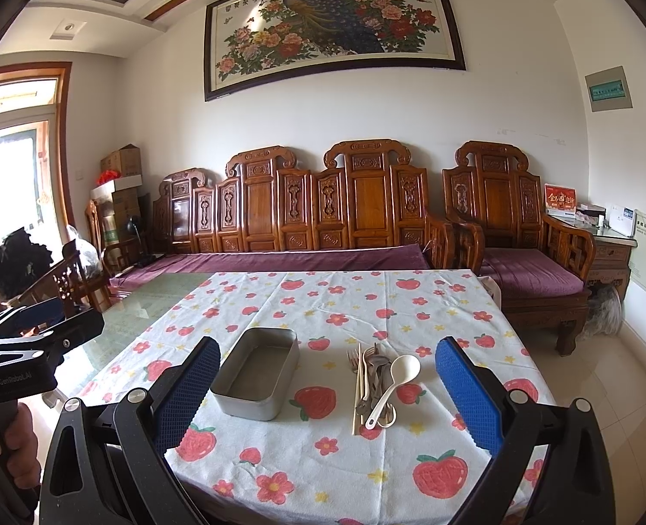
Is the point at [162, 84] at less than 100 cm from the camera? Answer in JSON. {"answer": false}
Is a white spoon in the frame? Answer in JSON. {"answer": true}
